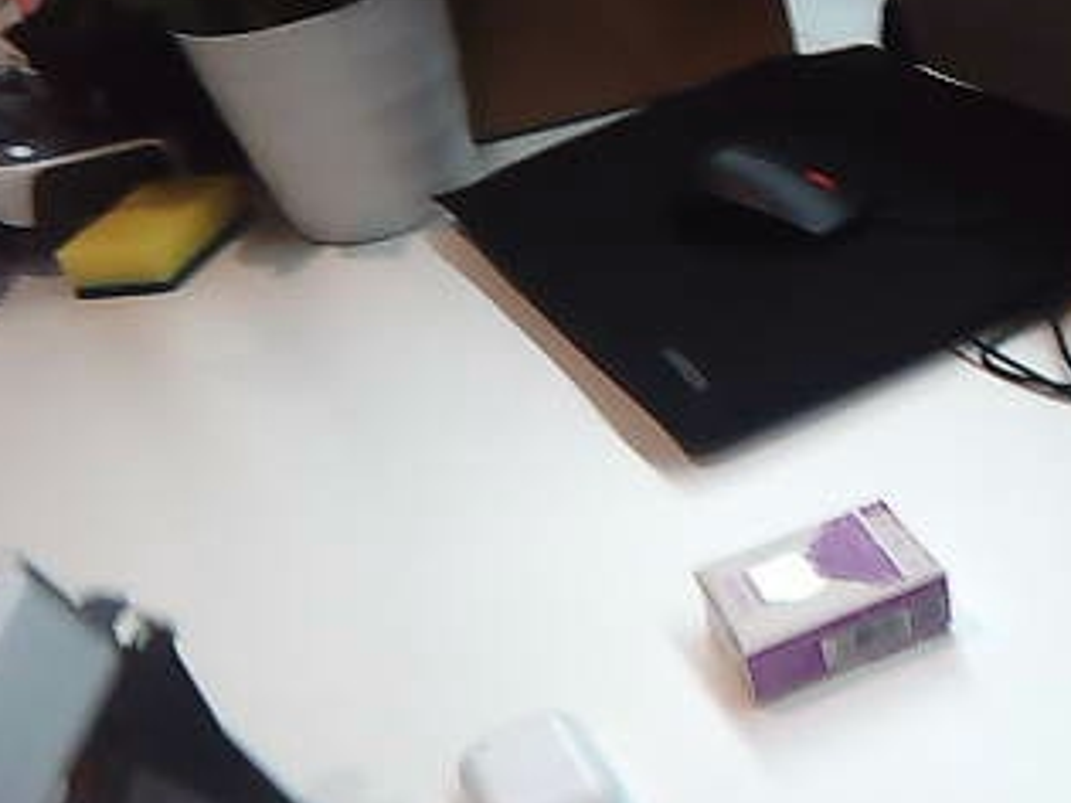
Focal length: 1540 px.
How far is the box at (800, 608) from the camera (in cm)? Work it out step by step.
Actual size ≈ 7.7 cm
Endpoints: (720, 640), (933, 558)
Size in the image = √((933 − 720)² + (640 − 558)²) = 228 px
Distance from the camera = focal length × actual size ÷ size in the image = 1540 × 7.7 ÷ 228 = 52.0 cm
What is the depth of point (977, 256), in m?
0.700
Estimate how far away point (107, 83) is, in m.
1.007
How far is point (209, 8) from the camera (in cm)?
85.5
